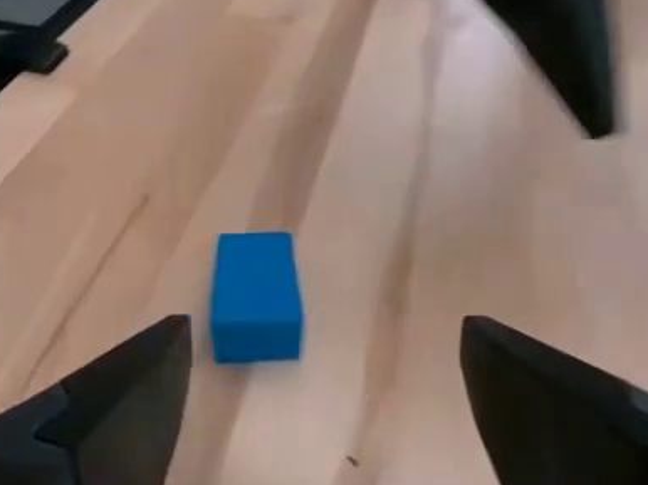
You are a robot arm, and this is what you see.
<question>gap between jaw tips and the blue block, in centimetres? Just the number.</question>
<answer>7.5</answer>
